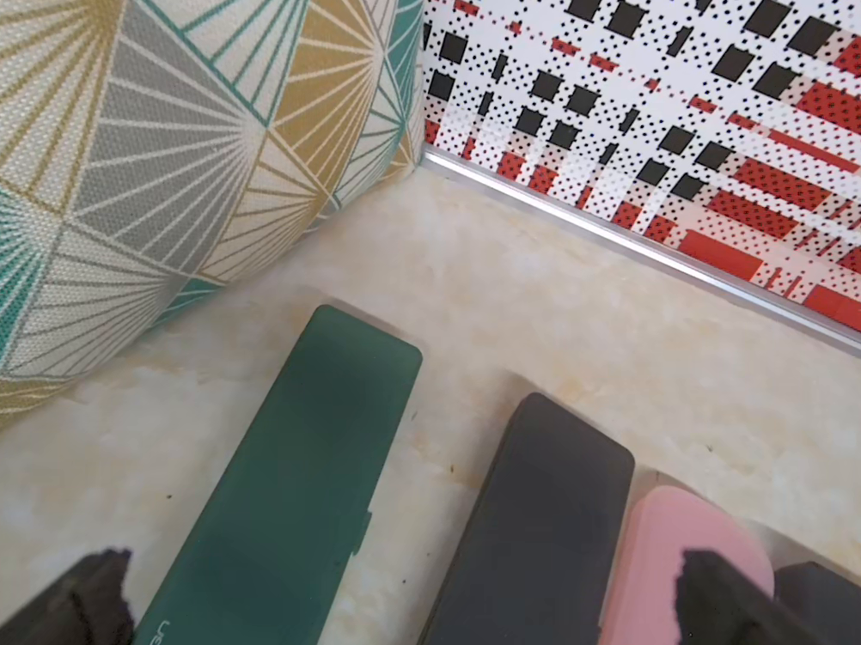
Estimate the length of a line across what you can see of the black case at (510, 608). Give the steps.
True size ≈ 7.3 cm
Endpoints: (443, 581), (596, 644)
Apparent size = √((596 − 443)² + (644 − 581)²) = 165 px
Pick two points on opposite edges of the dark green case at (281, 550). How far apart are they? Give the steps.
True size ≈ 6.7 cm
Endpoints: (203, 511), (340, 579)
Apparent size = √((340 − 203)² + (579 − 511)²) = 153 px
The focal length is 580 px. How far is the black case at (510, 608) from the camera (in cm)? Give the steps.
Depth = focal length × true size / apparent size = 580 × 7.3 / 165 = 25.7 cm
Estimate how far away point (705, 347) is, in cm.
41.3
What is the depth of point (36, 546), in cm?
25.5
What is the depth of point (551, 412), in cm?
32.5
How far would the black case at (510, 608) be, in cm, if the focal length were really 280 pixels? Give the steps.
Depth = focal length × true size / apparent size = 280 × 7.3 / 165 = 12.4 cm
